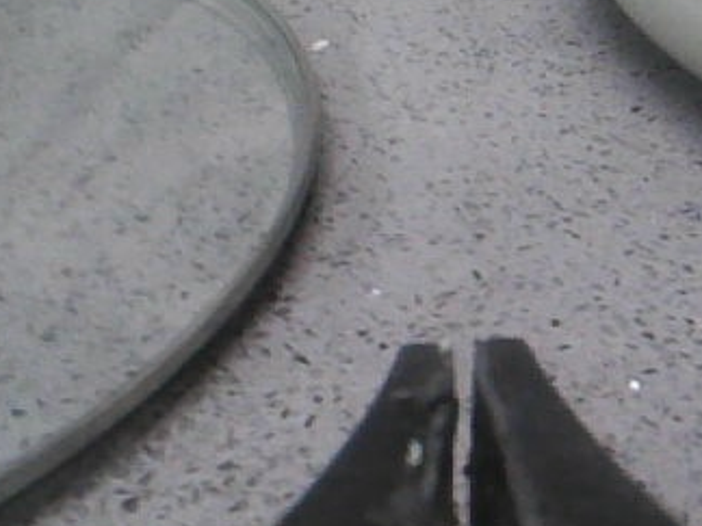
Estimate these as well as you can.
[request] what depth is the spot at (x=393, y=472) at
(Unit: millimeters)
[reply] 85 mm, roughly.
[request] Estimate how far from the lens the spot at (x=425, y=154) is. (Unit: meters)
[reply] About 0.235 m.
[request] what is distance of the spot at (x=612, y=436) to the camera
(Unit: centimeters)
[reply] Around 17.3 cm.
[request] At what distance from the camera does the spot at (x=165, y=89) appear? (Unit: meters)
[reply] That's 0.256 m.
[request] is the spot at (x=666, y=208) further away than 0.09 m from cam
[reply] yes
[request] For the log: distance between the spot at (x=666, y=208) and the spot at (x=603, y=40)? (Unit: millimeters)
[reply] It comes to 74 mm.
